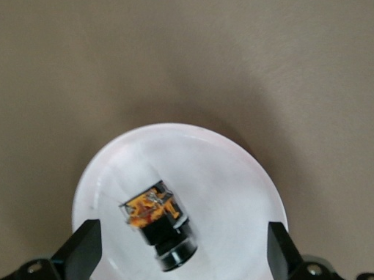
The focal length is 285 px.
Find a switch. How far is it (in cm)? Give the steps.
Position in the image: (159, 223)
Endpoints: (140, 193), (184, 262)
Apparent size = sqrt((184 - 140)**2 + (262 - 193)**2) = 82 px
Actual size ~ 6.5 cm
Depth = focal length * actual size / apparent size = 285 * 6.5 / 82 = 22.6 cm
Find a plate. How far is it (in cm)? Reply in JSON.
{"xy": [218, 168], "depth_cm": 23.5}
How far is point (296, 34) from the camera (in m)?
0.222
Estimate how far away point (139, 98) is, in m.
0.249
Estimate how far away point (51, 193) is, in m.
0.275
